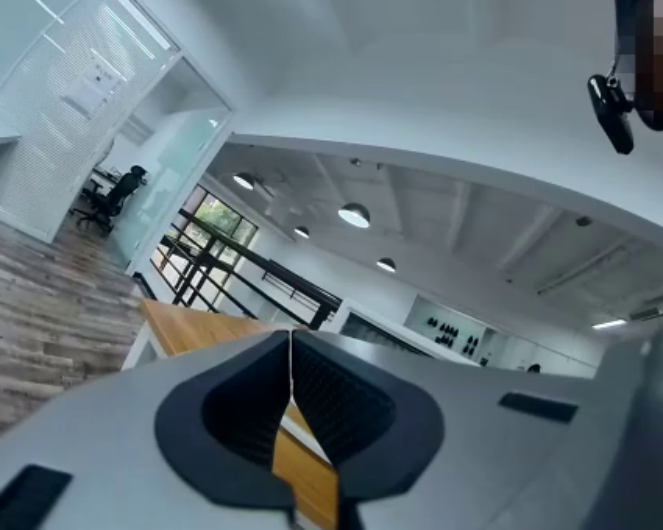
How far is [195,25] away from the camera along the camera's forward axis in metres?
1.417

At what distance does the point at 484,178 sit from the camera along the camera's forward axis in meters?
1.455

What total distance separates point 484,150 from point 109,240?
424.3 cm

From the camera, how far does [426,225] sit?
5531 mm

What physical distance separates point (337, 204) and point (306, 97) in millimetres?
4453

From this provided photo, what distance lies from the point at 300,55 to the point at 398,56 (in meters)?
1.385

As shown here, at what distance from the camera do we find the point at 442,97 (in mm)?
1592

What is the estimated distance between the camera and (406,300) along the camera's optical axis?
6.483 meters

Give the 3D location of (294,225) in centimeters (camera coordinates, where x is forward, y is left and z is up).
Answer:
(676.1, 108.3, 115.3)

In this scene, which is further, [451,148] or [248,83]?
[248,83]

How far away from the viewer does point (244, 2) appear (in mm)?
1599

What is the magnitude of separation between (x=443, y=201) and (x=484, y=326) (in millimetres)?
3735

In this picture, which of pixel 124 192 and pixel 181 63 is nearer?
pixel 181 63

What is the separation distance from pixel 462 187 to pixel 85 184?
19.897 ft

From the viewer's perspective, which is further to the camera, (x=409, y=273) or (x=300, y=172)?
(x=409, y=273)

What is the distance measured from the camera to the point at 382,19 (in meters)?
1.711

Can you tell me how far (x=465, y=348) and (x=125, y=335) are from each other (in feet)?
23.276

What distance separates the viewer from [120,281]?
1.848 m

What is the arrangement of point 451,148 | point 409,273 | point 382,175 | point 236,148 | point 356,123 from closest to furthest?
point 451,148
point 356,123
point 382,175
point 236,148
point 409,273

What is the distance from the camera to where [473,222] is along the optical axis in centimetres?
458.2

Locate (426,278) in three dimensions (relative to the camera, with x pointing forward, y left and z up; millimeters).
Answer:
(6476, -2597, -407)

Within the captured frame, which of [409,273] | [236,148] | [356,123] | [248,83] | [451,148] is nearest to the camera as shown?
[451,148]

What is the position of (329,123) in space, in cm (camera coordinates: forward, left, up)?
(191.7, -2.1, 128.1)
